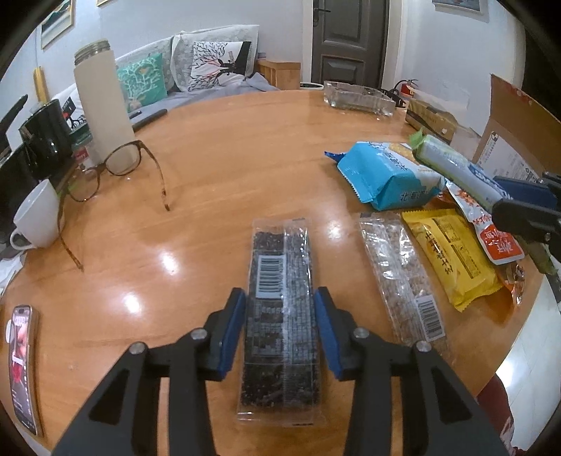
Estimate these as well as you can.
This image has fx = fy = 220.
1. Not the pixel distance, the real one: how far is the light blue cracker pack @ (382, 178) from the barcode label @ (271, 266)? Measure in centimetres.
~11.4 cm
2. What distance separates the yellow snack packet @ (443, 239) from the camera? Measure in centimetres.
~13.7 cm
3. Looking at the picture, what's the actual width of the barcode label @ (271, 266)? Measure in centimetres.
~1.7 cm
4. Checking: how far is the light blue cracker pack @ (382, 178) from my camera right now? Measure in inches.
~6.2 in
